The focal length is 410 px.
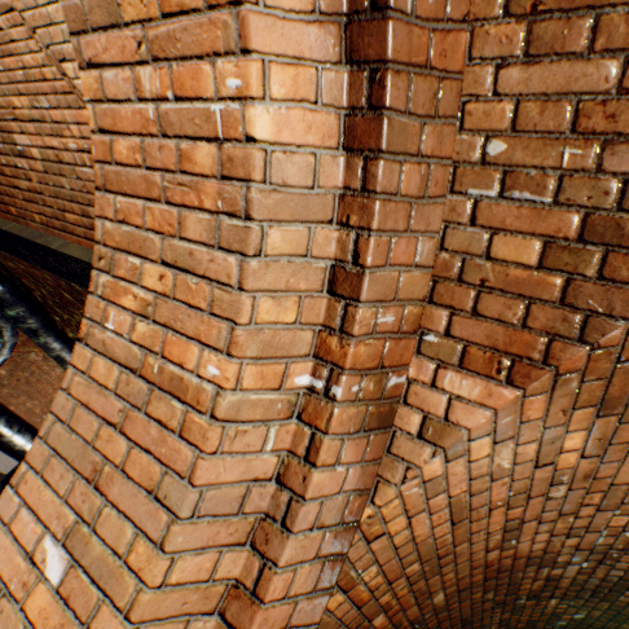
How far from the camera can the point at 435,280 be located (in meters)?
1.39

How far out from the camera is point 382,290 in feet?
3.92

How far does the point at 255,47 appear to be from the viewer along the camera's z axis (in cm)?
84

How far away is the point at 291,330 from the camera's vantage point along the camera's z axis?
1.14 metres

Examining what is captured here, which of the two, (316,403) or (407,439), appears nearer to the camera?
(316,403)

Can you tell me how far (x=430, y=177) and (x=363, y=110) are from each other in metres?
0.32

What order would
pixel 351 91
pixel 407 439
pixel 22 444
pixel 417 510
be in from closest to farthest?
pixel 351 91
pixel 407 439
pixel 417 510
pixel 22 444

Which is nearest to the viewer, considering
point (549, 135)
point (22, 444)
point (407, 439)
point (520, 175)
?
point (549, 135)

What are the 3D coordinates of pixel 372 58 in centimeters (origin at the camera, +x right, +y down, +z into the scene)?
(14, -60, 97)

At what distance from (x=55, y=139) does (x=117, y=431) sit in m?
3.26

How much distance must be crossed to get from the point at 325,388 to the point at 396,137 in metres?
0.71

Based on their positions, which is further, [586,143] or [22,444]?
[22,444]

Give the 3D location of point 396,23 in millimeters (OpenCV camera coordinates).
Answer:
(189, -657, 928)

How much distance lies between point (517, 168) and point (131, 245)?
116 cm

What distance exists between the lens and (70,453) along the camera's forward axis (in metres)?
1.30

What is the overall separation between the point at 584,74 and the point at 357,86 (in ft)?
1.93

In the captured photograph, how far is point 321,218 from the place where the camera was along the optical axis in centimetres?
110

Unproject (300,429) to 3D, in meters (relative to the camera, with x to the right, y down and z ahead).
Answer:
(-0.04, 0.34, 1.23)

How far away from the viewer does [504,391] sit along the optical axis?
1269 mm

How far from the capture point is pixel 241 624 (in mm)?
1145

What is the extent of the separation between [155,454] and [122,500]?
0.15m

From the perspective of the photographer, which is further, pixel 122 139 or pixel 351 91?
pixel 122 139

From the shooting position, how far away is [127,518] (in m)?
1.11
